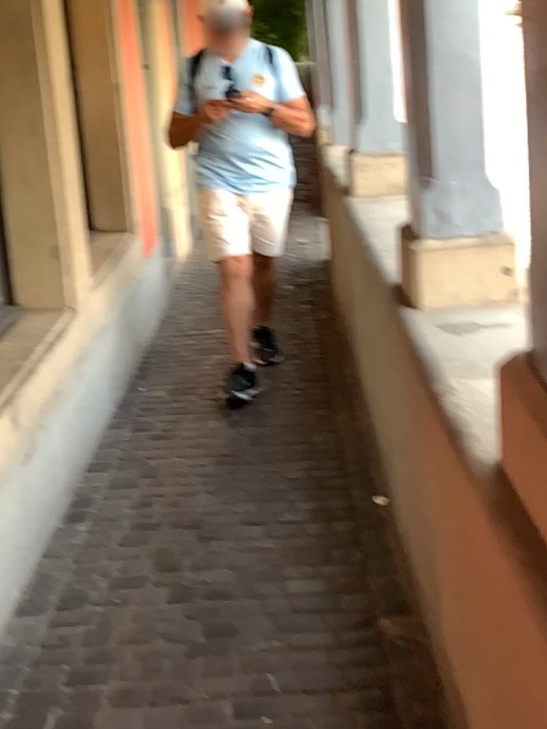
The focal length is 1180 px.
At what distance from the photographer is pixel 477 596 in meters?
2.03

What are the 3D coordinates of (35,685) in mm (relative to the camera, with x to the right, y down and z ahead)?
(-532, 715, 2727)

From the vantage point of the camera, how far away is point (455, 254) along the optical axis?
9.96 feet

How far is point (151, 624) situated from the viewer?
2.96m

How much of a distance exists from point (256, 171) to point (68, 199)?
79 cm

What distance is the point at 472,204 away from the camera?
296 cm

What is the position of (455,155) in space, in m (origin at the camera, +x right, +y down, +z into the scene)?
(0.47, -0.54, 2.98)

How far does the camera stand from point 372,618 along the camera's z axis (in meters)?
2.91

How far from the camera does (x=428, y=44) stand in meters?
2.88

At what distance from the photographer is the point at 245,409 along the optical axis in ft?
14.8

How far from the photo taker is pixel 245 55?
4597mm

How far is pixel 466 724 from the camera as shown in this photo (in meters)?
2.28

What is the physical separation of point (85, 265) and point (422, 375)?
6.94 ft

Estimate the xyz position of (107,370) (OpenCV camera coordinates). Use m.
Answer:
(-0.63, 0.02, 4.50)
